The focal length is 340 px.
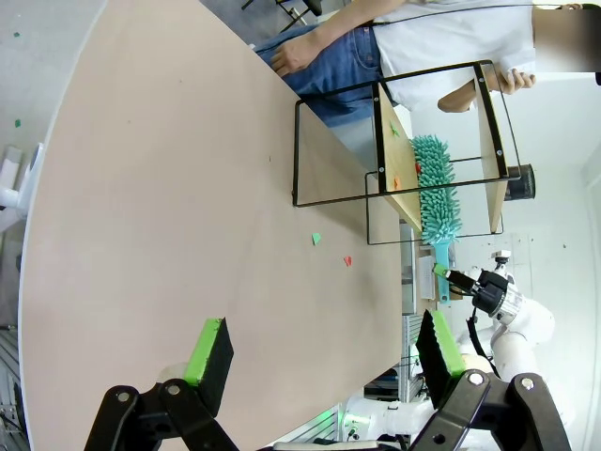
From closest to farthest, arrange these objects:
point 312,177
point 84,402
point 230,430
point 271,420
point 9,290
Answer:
point 84,402, point 230,430, point 271,420, point 312,177, point 9,290

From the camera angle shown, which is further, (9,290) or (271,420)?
(9,290)

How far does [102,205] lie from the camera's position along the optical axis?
0.871 ft

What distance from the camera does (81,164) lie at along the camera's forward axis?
0.808 feet

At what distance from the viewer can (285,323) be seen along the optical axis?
0.508 meters

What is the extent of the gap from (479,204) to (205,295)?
3.342 meters

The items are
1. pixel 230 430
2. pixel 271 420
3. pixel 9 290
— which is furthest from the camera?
pixel 9 290

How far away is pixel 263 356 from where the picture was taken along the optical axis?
0.451 meters

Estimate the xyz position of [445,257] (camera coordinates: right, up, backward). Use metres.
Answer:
(0.342, -0.064, -0.754)

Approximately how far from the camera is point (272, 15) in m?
2.274

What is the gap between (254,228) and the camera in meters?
0.467

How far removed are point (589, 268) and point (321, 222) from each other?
3.426 meters

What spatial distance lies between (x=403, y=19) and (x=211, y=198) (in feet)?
2.148

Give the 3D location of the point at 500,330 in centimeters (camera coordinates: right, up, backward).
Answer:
(47.4, -23.7, -69.0)

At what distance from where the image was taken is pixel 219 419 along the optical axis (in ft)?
1.172

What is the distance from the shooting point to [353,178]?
2.803 feet

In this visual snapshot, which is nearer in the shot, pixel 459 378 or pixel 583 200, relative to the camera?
pixel 459 378

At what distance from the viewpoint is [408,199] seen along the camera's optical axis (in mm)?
629

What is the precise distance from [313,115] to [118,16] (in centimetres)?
45.3

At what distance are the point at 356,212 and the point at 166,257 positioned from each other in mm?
587

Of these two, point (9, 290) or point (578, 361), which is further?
point (578, 361)

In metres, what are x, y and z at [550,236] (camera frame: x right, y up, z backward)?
(2.527, -0.057, -2.788)

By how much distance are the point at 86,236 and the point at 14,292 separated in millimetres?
898
